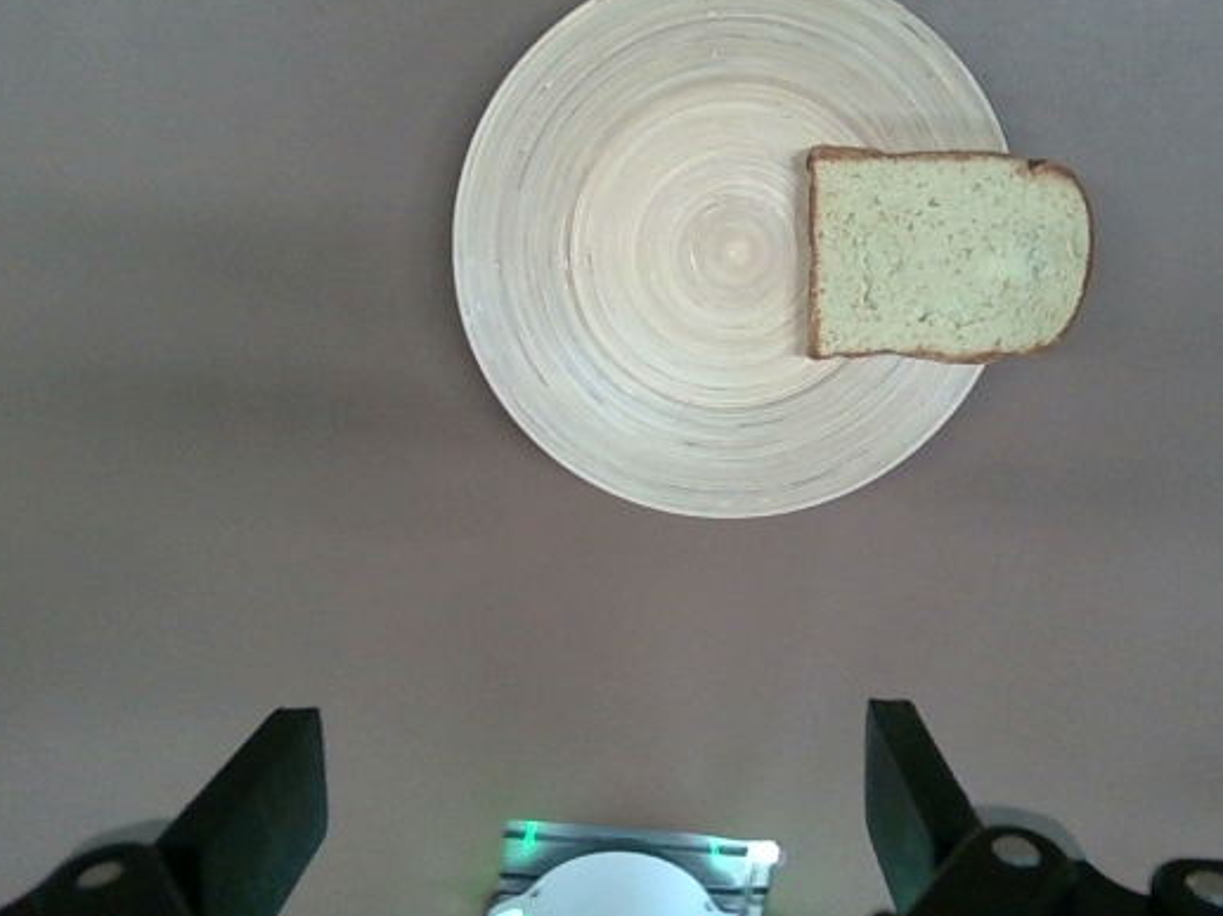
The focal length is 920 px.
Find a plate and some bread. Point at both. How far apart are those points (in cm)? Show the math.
Plate: at (632, 200), depth ≈ 50.9 cm
Bread: at (952, 256), depth ≈ 48.0 cm
Difference in the image plane ≈ 17.2 cm
Depth difference = 50.9 - 48.0 = 2.9 cm
Total distance = √(difference in the image plane² + depth difference²) = √(17.2² + 2.9²) = 17.4 cm
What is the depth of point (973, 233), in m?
0.474
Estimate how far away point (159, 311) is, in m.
0.535
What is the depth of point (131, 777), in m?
0.633
